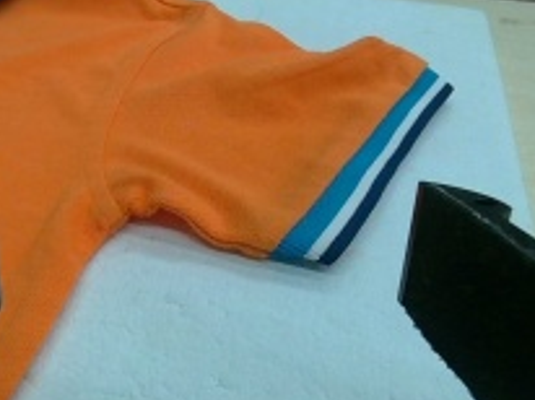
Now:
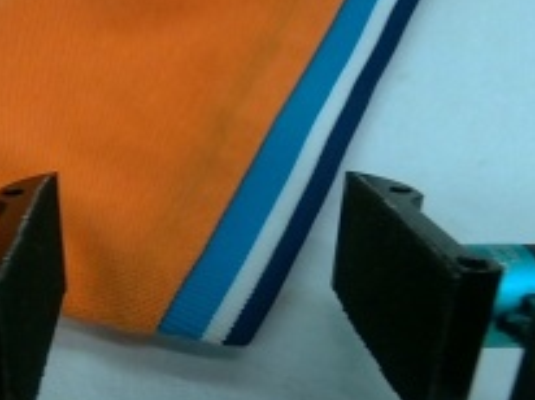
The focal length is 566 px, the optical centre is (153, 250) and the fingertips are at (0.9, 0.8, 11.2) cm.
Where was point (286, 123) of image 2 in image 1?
[350, 169]
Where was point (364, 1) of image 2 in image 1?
[390, 126]
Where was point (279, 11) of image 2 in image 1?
[339, 123]
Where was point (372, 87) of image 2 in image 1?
[395, 168]
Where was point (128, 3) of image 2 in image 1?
[245, 106]
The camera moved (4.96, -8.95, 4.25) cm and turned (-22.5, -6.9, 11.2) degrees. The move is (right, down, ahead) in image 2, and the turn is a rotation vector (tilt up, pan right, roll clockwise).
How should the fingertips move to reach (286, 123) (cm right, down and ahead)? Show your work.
In image 1: (350, 169)
Lens distortion: small
Without the rotation = (350, 169) rotated by (22.5, 6.9, -11.2) degrees = (423, -154)
Parallax in y = -154 - 123 = -277 px
Pixels from centre = -154 - 250 = -404 px
Depth = (focal length * move down - pixels from centre * move ahead) / parallax = (566 * (-8.95) - (-404) * 4.25) / (-277) = (-5065.7 - (-1717)) / (-277) = -3348.7 / (-277) = 12.1 cm
Right of the camera = (x - centre x) * depth / focal length = (286 - 153) * 12.1 / 566 = 2.8 cm
Down from the camera = (y - centre y) * depth / focal length = (123 - 250) * 12.1 / 566 = -2.7 cm
Offset = (right, down, depth) - fingertips = (2.8, -2.7, 12.1) - (0.9, 0.8, 11.2) = (1.9, -3.5, 0.9) cm
Is that point where the fingertips would close? no
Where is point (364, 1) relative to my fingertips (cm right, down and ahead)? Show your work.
In image 1: (390, 126)
Lens distortion: small
Without the rotation = (390, 126) rotated by (22.5, 6.9, -11.2) degrees = (476, -233)
Parallax in y = -233 - 1 = -234 px
Pixels from centre = -233 - 250 = -483 px
Depth = (focal length * move down - pixels from centre * move ahead) / parallax = (566 * (-8.95) - (-483) * 4.25) / (-234) = (-5065.7 - (-2052.75)) / (-234) = -3012.95 / (-234) = 12.9 cm
Right of the camera = (x - centre x) * depth / focal length = (364 - 153) * 12.9 / 566 = 4.8 cm
Down from the camera = (y - centre y) * depth / focal length = (1 - 250) * 12.9 / 566 = -5.7 cm
Offset = (right, down, depth) - fingertips = (4.8, -5.7, 12.9) - (0.9, 0.8, 11.2) = (3.9, -6.5, 1.7) cm
Is that point where the fingertips would close? no
